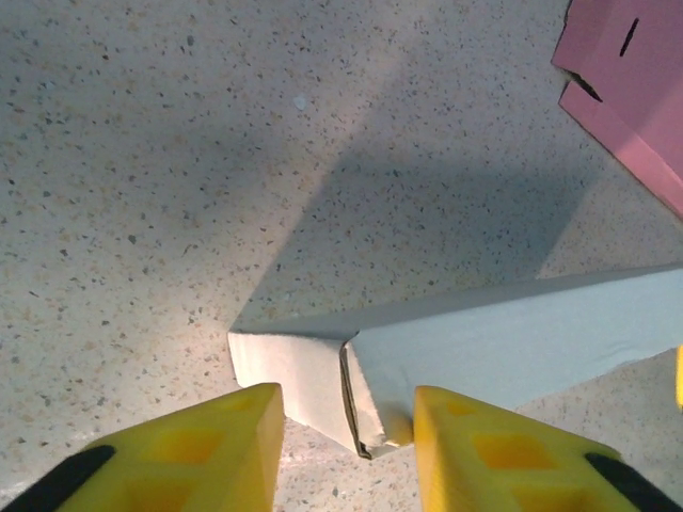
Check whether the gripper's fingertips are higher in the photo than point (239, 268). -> Nope.
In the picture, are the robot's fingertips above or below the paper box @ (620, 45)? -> Below.
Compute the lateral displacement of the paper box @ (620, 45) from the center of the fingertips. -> 23.1 cm right.
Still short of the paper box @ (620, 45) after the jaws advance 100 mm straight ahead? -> Yep
